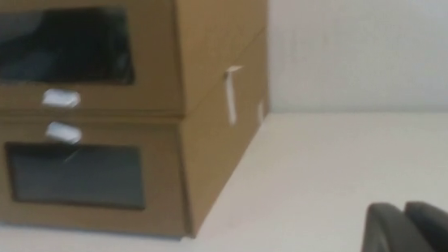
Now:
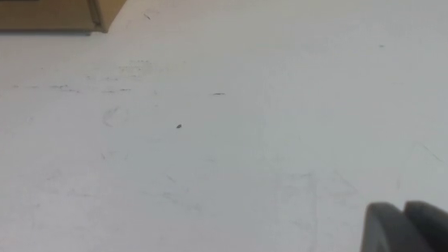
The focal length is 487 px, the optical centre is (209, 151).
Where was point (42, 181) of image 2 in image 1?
out of view
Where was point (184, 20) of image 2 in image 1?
[263, 233]
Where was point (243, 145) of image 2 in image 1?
out of view
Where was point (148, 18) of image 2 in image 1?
[231, 227]
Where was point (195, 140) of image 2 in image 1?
out of view
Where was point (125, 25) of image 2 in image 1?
[211, 233]
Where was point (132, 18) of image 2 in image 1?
[217, 226]
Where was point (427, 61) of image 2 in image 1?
out of view
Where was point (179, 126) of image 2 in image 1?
out of view
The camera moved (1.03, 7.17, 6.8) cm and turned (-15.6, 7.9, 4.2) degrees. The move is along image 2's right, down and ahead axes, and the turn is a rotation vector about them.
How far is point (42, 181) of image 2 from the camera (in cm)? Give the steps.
Same point in image 1: out of view, so can't triangulate
Depth ≈ 33.4 cm
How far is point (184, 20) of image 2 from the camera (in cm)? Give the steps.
Same point in image 1: (263, 233)
Lens distortion: small
With the camera's turn undone = (263, 233) rotated by (15.6, -7.9, -4.2) degrees = (196, 98)
Disparity in y = 98 - 20 = 78 px
Pixels from centre = 98 - 151 = -53 px
Depth = (focal length · move down - pixels from centre · move ahead) / disparity = (487 · 7.17 - (-53) · 6.8) / 78 = (3491.79 - (-360.4)) / 78 = 3852.19 / 78 = 49.4 cm
